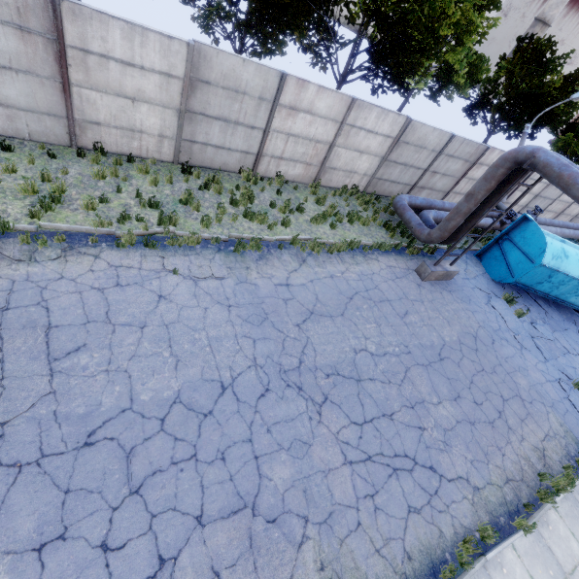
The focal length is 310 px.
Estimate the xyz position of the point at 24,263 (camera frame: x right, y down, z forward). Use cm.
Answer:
(-554, -55, 664)

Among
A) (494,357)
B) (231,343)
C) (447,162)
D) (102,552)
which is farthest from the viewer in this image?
(447,162)

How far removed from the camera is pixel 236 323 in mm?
7597

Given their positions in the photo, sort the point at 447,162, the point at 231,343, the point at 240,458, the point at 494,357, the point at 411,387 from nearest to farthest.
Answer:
the point at 240,458
the point at 231,343
the point at 411,387
the point at 494,357
the point at 447,162

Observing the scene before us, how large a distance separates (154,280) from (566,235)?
2549cm

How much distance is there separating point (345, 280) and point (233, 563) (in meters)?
7.53

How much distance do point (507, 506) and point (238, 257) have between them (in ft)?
29.4

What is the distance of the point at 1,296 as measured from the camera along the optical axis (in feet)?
19.7

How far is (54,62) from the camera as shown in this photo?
25.9 ft

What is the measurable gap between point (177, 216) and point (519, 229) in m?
14.0

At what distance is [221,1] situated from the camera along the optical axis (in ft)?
35.0

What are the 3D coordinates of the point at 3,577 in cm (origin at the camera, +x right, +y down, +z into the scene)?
(-351, 354, 397)

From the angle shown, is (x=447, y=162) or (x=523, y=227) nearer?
(x=523, y=227)

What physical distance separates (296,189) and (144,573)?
1189 cm

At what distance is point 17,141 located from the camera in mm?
8841

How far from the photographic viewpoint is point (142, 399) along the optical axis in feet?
19.0

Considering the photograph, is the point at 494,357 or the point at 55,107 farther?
the point at 494,357

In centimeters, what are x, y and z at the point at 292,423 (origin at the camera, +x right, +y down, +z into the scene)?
(8, 277, 651)

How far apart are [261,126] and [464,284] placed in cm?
1029

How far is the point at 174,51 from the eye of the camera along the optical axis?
8.27 metres

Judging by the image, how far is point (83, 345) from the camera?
237 inches

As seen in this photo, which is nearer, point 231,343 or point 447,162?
point 231,343

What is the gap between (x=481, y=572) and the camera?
596 centimetres
